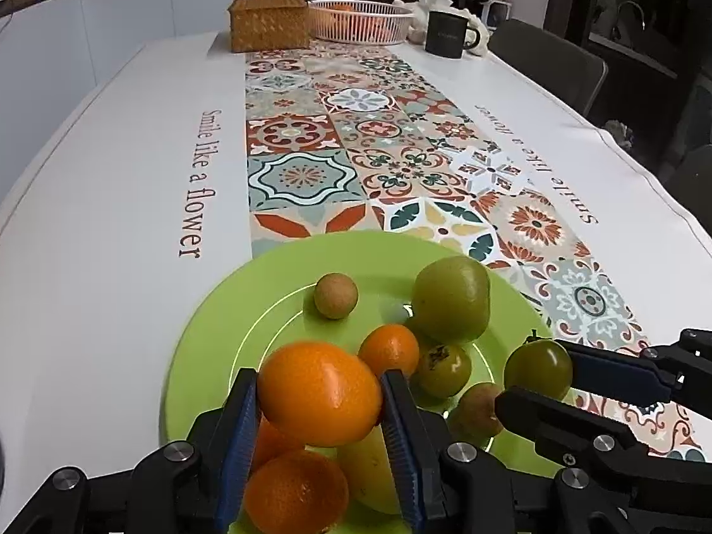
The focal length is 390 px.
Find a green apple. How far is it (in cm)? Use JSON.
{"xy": [450, 300], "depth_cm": 19.6}
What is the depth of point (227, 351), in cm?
20.7
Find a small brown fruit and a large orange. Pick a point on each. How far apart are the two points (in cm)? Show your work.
Small brown fruit: at (335, 295), depth ~ 22.2 cm
Large orange: at (317, 394), depth ~ 10.0 cm
Offset in the image plane ~ 2.4 cm
Depth offset = 22.2 - 10.0 = 12.2 cm
Total distance = sqrt(offset in the image plane**2 + depth offset**2) = sqrt(2.4**2 + 12.2**2) = 12.4 cm
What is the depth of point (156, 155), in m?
0.385
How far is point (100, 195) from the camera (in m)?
0.335
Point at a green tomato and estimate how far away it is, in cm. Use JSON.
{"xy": [539, 367], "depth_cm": 12.6}
